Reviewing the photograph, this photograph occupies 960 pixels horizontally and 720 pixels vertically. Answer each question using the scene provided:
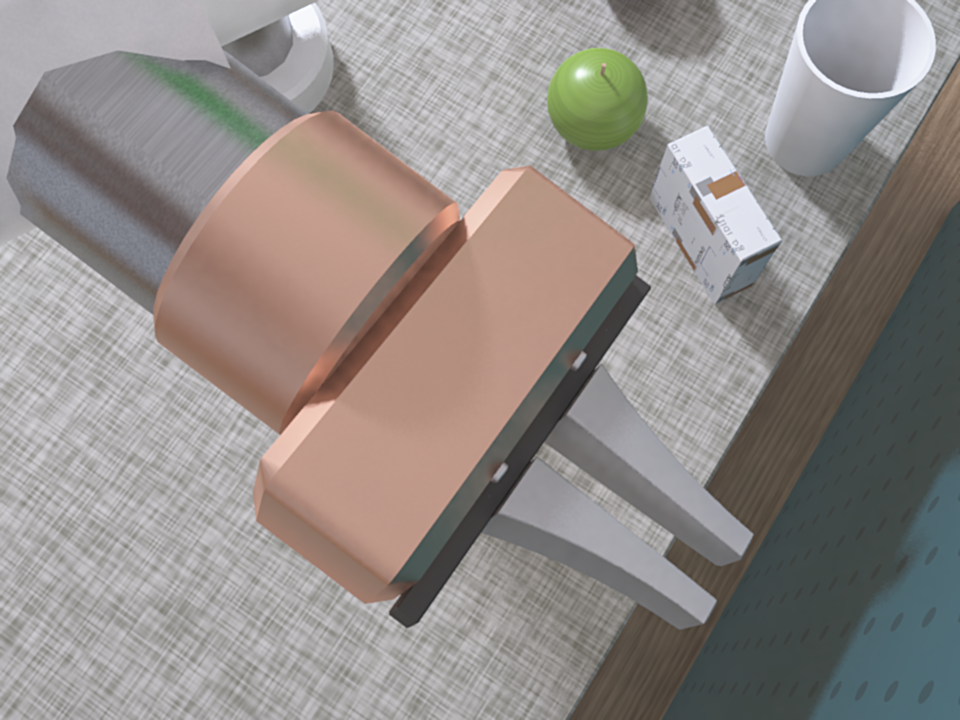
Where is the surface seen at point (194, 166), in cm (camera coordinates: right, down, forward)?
(-6.1, -4.1, 22.2)

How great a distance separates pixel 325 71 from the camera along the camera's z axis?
2.236 feet

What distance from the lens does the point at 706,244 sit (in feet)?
2.041

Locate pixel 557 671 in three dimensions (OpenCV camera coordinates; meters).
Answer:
(0.044, 0.176, 0.590)

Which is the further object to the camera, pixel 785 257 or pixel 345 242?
pixel 785 257

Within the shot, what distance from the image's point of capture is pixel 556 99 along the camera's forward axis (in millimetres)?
649

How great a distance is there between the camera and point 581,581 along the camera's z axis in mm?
604

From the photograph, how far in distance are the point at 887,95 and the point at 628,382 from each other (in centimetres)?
21.8

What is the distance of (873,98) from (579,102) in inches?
6.67

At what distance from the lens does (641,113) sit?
0.651 meters

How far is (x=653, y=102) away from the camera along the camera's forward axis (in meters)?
0.698

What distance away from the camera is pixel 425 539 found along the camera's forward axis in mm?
216

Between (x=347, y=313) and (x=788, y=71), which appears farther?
(x=788, y=71)

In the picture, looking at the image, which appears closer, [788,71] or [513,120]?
[788,71]

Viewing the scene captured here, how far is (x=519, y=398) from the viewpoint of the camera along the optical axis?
232 millimetres

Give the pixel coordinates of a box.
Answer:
(713, 215)

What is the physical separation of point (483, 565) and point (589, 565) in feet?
1.216

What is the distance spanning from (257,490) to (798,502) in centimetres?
106.8
